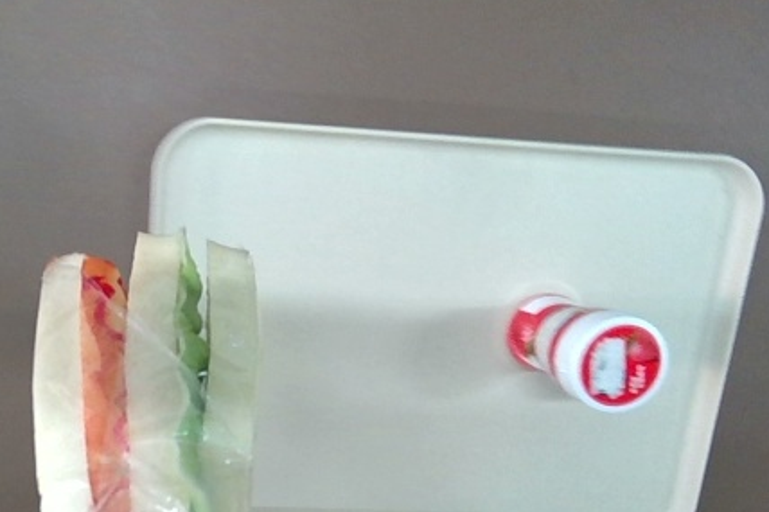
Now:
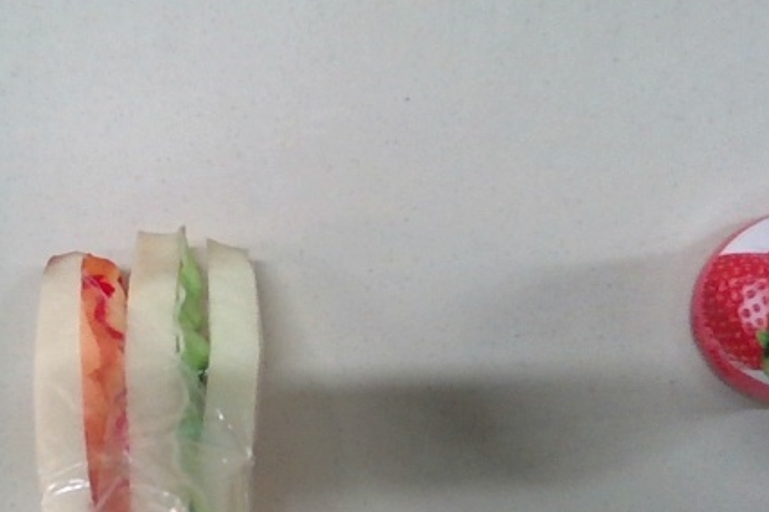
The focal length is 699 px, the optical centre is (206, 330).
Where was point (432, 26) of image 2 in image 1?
[420, 201]
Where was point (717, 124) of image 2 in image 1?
[526, 255]
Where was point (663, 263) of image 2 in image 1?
[499, 309]
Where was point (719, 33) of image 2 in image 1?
[530, 218]
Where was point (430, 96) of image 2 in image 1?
[416, 231]
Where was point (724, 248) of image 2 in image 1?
[522, 307]
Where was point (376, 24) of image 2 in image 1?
[397, 198]
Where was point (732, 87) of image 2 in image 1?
[533, 240]
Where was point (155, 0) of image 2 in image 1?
[303, 176]
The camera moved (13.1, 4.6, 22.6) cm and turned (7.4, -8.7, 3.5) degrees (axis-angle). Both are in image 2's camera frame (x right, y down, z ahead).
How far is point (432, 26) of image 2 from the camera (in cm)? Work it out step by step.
Same point in image 1: (420, 201)
Lens distortion: small
Corrected for the turn = (420, 201) rotated by (-7.4, 8.7, -3.5) degrees = (532, 271)
Parallax in y = 271 − 26 = 245 px
Pixels from centre = 271 − 330 = -59 px
Depth = (focal length × move down − pixels from centre × move ahead) ÷ parallax = (699 × 4.6 − (-59) × 22.6) ÷ 245 = (3215.4 − (-1333.4)) ÷ 245 = 4548.8 ÷ 245 = 18.6 cm
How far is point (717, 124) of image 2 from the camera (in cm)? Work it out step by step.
Same point in image 1: (526, 255)
Lens distortion: small
Corrected for the turn = (526, 255) rotated by (-7.4, 8.7, -3.5) degrees = (659, 319)
Parallax in y = 319 − 124 = 195 px
Pixels from centre = 319 − 330 = -11 px
Depth = (focal length × move down − pixels from centre × move ahead) ÷ parallax = (699 × 4.6 − (-11) × 22.6) ÷ 195 = (3215.4 − (-248.6)) ÷ 195 = 3464 ÷ 195 = 17.8 cm
